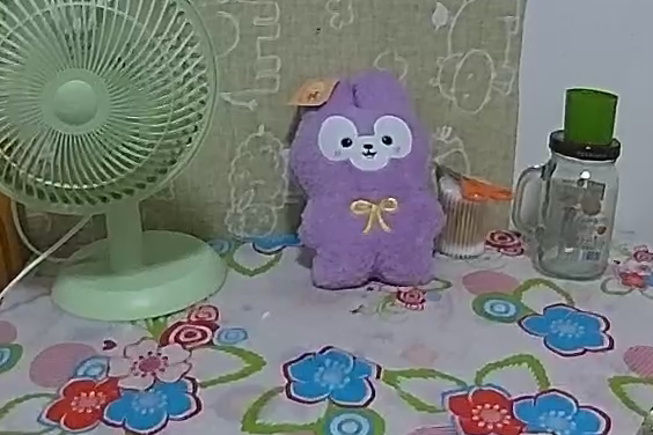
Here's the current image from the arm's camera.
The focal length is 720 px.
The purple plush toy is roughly 12.5 cm across.
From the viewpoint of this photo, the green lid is 63.8 cm away.
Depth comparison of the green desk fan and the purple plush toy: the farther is the purple plush toy.
